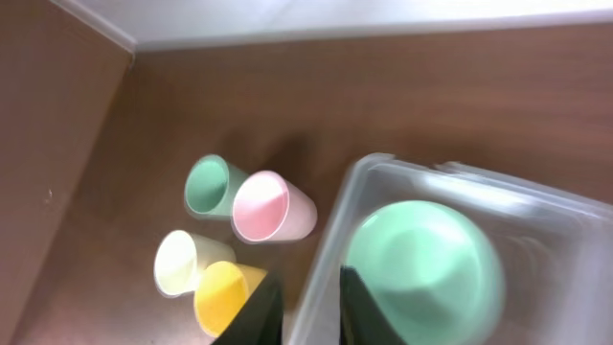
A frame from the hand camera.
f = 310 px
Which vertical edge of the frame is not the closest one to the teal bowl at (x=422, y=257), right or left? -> left
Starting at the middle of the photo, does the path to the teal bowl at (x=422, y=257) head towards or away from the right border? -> towards
